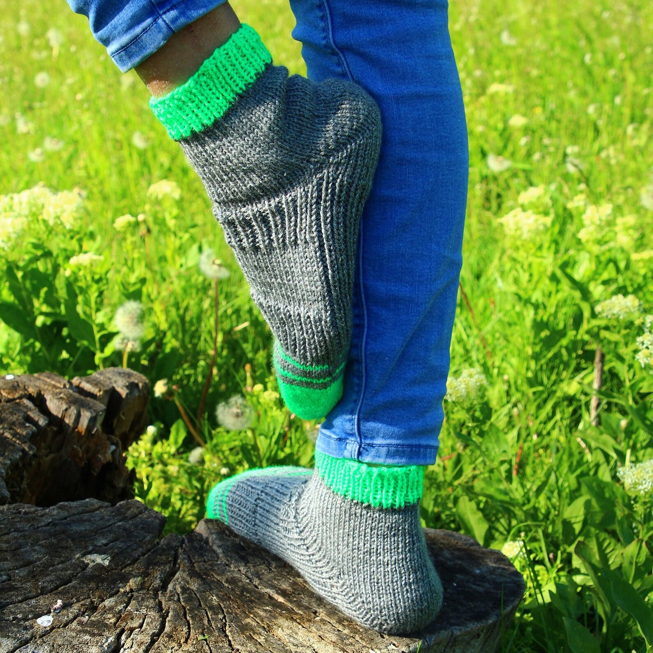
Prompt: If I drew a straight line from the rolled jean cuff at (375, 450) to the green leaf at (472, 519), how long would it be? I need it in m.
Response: About 0.224 metres

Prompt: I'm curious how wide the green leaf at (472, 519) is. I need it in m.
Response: About 0.022 metres

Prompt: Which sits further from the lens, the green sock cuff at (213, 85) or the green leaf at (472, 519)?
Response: The green leaf

